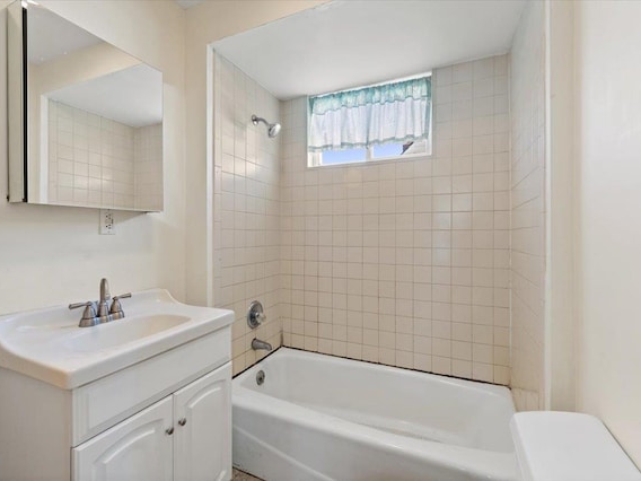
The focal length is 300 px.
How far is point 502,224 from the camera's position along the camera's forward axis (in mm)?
1860

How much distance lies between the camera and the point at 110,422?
2.93ft

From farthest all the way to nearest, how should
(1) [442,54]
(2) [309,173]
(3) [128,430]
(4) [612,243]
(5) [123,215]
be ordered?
1. (2) [309,173]
2. (1) [442,54]
3. (5) [123,215]
4. (3) [128,430]
5. (4) [612,243]

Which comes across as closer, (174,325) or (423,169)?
(174,325)

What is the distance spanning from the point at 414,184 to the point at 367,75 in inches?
31.9

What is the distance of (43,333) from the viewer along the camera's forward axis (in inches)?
42.2

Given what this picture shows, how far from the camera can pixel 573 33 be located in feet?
3.40

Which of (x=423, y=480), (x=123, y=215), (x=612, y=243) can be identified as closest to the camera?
(x=612, y=243)

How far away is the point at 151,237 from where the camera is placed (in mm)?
1582

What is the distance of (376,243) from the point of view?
2.17 m

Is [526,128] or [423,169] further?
[423,169]

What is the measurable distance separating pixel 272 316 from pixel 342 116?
1597 mm

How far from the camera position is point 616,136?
2.53ft

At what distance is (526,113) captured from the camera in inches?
56.9

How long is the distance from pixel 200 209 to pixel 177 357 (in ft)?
2.89

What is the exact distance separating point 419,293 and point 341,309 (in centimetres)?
57

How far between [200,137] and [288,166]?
2.66 ft

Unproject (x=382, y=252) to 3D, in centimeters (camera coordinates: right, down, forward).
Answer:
(43, 8, 216)

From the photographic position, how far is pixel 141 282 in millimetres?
1525

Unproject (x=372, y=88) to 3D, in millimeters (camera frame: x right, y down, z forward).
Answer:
(374, -1094, 2203)

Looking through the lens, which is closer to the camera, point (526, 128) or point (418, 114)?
point (526, 128)

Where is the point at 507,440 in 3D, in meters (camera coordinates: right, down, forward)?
(0.91, 0.98, 1.51)

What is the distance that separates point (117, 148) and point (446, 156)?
185 cm
